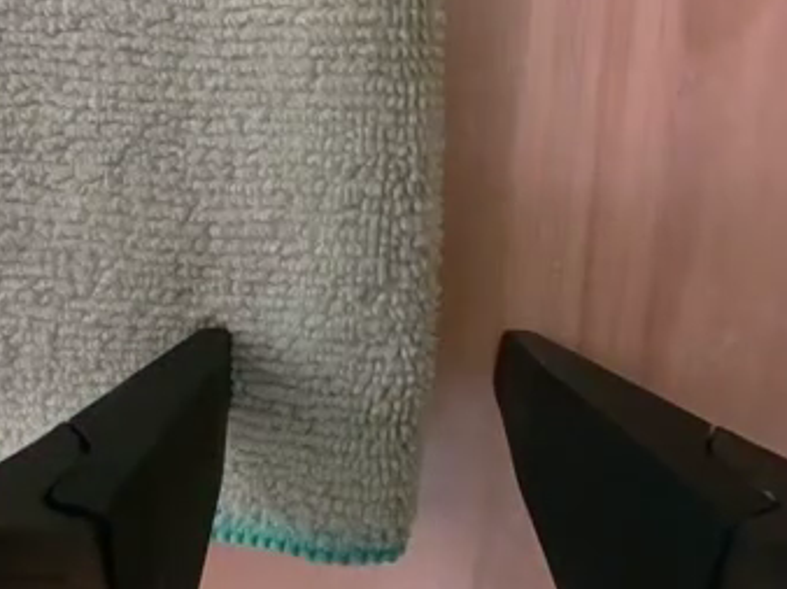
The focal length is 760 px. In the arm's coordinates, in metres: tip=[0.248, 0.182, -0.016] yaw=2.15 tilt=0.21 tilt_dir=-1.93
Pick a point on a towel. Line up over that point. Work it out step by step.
Towel: at (3, 57)
Where the gripper would land: (380, 368)
Offset right in the picture ~ -0.050 m
Offset up in the picture ~ 0.044 m
Picture right, in the arm's axes = (cos(yaw), sin(yaw)) = (cos(2.15), sin(2.15)) = (-0.547, 0.837)
Picture up, in the arm's axes = (-sin(yaw), cos(yaw)) = (-0.837, -0.547)
Move = offset right * picture right + offset up * picture up = -0.050 * (-0.547, 0.837) + 0.044 * (-0.837, -0.547) = (-0.009, -0.066) m
Target = tip + move = (0.248, 0.182) + (-0.009, -0.066) = (0.239, 0.116) m
Distance to move = sqrt((-0.009)**2 + (-0.066)**2) = 0.067 m
Lined up to begin with (within 0.02 m)? 0.067 >= 0.02, so no
